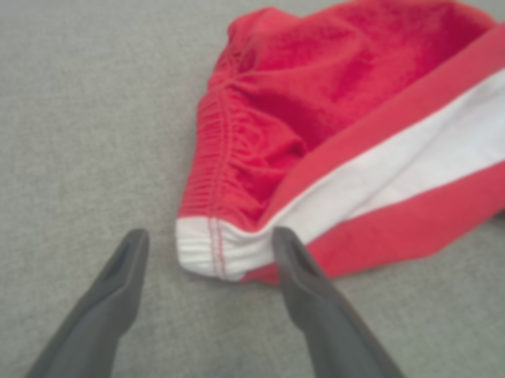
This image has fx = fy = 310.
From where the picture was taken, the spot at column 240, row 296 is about 5 inches away.
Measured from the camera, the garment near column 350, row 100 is 5 inches away.
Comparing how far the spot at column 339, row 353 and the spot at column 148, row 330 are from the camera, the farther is the spot at column 148, row 330.
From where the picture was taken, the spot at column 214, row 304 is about 5 inches away.
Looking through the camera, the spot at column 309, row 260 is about 3 inches away.
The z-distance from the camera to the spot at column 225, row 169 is 4 inches.
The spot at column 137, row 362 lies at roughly 4 inches from the camera.
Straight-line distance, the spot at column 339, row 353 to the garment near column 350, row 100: 4 inches.
